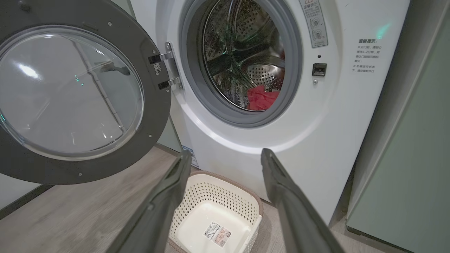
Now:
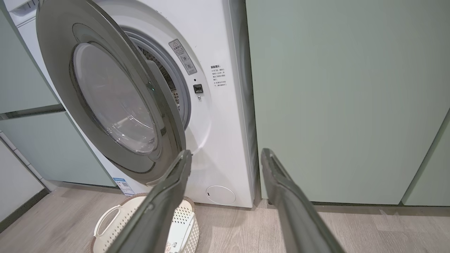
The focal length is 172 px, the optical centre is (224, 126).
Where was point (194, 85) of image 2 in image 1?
[315, 64]
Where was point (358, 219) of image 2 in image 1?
out of view
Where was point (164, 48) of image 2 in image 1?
[287, 3]
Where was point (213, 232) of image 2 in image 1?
[274, 237]
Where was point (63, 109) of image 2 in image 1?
hidden
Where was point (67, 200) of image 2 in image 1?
hidden
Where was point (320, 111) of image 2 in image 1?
out of view
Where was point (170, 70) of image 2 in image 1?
[286, 39]
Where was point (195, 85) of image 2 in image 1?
[317, 64]
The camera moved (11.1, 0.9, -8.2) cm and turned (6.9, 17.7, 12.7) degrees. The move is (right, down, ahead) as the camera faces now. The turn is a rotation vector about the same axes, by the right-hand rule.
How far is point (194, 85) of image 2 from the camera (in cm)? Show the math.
In image 1: (315, 64)
Lens distortion: small
Without the rotation = (315, 64) rotated by (-6.9, -17.7, -12.7) degrees = (242, 80)
Shift in x = 242 − 194 = 48 px
Pixels from centre = 242 − 224 = 18 px
Depth = (focal length × move right − pixels from centre × move ahead) / shift = (172 × 11.1 − 18 × (-8.2)) / 48 = (1909.2 − (-147.6)) / 48 = 2056.8 / 48 = 42.9 cm
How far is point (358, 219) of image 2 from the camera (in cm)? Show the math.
In image 1: out of view, so can't triangulate
Depth ≈ 54.9 cm
